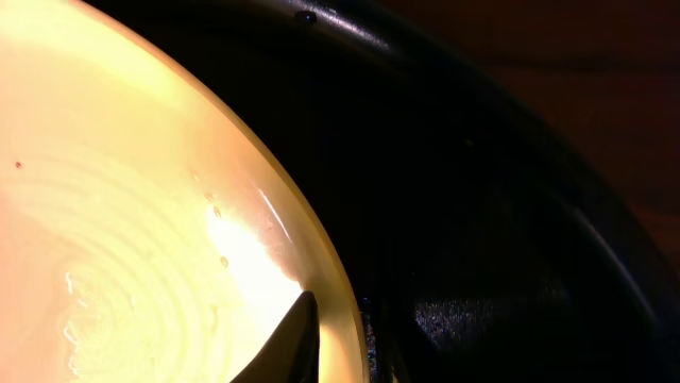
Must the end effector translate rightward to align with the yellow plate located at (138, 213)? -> no
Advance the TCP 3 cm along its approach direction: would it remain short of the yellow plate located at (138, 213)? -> no
